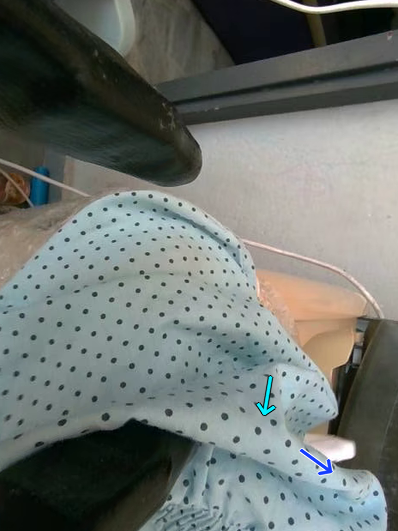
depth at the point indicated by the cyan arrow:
8.0 centimeters
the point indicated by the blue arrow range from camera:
8.8 centimeters
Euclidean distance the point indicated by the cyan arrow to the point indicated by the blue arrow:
2.8 centimeters
